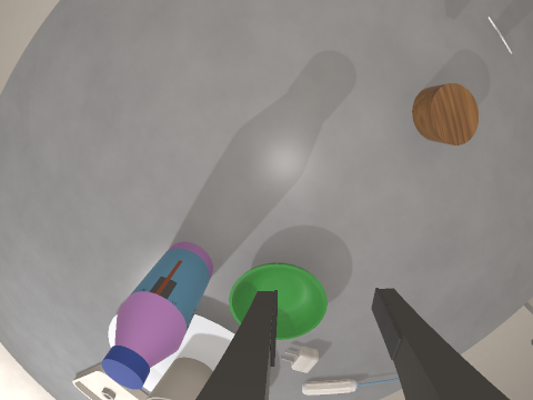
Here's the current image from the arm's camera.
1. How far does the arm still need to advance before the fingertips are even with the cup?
about 9.1 centimeters
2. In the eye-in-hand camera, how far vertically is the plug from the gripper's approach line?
18.3 centimeters down
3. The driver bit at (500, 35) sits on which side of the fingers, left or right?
right
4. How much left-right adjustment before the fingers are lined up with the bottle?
10.2 centimeters to the left
